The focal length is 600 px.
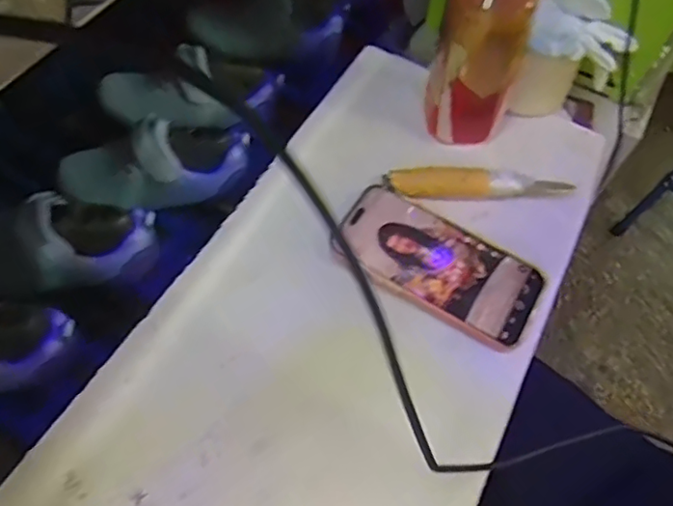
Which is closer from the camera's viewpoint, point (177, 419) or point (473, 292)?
point (177, 419)

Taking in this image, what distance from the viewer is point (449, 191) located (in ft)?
1.649

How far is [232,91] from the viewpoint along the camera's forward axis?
22.99 inches

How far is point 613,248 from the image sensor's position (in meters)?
1.577

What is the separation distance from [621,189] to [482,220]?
1321 mm

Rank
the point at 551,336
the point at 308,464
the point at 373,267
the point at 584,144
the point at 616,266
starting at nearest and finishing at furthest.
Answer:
the point at 308,464, the point at 373,267, the point at 584,144, the point at 551,336, the point at 616,266

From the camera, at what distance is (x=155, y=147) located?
522 mm

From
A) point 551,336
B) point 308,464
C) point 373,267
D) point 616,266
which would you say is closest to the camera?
point 308,464

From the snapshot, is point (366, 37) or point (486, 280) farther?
point (366, 37)

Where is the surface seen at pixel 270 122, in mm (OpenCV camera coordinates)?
(-69, -137, 625)

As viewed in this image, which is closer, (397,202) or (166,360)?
(166,360)

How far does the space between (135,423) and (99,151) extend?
302mm

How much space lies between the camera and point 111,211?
1.585ft

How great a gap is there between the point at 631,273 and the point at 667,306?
0.383 feet

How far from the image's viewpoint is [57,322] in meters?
0.451

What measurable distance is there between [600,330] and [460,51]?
1142mm

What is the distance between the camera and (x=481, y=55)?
18.35 inches

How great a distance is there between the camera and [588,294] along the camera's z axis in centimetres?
146.5

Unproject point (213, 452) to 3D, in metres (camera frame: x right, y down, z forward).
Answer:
(-0.082, 0.132, 0.396)

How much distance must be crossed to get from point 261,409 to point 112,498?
0.107 metres

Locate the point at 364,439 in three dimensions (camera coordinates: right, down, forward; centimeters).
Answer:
(1.9, 12.5, 39.9)

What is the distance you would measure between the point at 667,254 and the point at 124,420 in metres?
1.599

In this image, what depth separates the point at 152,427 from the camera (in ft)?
1.322
